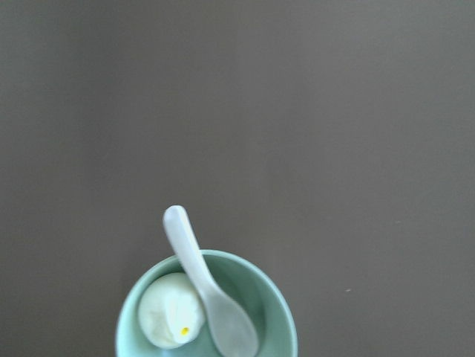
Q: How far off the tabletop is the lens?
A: 303 millimeters
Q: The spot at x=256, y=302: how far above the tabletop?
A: 19 millimeters
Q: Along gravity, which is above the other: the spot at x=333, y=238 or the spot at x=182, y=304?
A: the spot at x=182, y=304
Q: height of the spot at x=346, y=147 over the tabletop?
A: 0 millimeters
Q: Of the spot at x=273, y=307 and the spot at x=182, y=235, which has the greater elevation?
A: the spot at x=182, y=235
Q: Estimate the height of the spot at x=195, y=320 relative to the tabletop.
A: 38 millimeters
